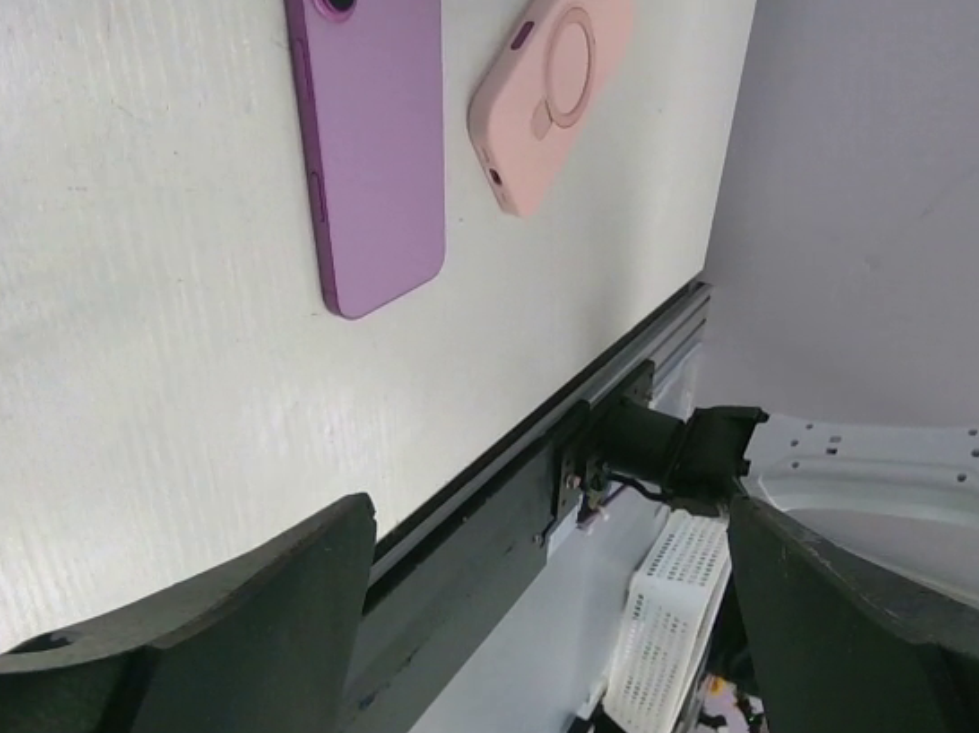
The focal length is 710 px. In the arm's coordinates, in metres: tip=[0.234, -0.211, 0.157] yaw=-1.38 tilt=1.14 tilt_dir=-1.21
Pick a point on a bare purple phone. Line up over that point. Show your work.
Bare purple phone: pixel (364, 61)
Spot straight below the gripper: (98, 345)
Gap right in the image ≈ 0.121 m
Gap up in the image ≈ 0.046 m
Image right, in the arm's axes = (cos(yaw), sin(yaw)) = (cos(-1.38), sin(-1.38)) = (0.190, -0.982)
Image up, in the arm's axes = (-sin(yaw), cos(yaw)) = (0.982, 0.190)
Move = gap right * image right + gap up * image up = 0.121 * (0.190, -0.982) + 0.046 * (0.982, 0.190) = (0.068, -0.110) m
New position = tip + move = (0.234, -0.211) + (0.068, -0.110) = (0.302, -0.321) m
Distance to move = sqrt(0.068^2 + (-0.110)^2) = 0.129 m
Lined up to begin with (within 0.02 m)? 0.129 >= 0.02, so no
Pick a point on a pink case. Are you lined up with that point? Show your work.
Pink case: pixel (567, 43)
Spot straight below the gripper: (98, 345)
Gap right in the image ≈ 0.264 m
Gap up in the image ≈ 0.022 m
Image right, in the arm's axes = (cos(yaw), sin(yaw)) = (cos(-1.38), sin(-1.38)) = (0.190, -0.982)
Image up, in the arm's axes = (-sin(yaw), cos(yaw)) = (0.982, 0.190)
Move = gap right * image right + gap up * image up = 0.264 * (0.190, -0.982) + 0.022 * (0.982, 0.190) = (0.072, -0.255) m
New position = tip + move = (0.234, -0.211) + (0.072, -0.255) = (0.306, -0.466) m
Distance to move = sqrt(0.072^2 + (-0.255)^2) = 0.265 m
Lined up (within 0.02 m)? 0.265 >= 0.02, so no
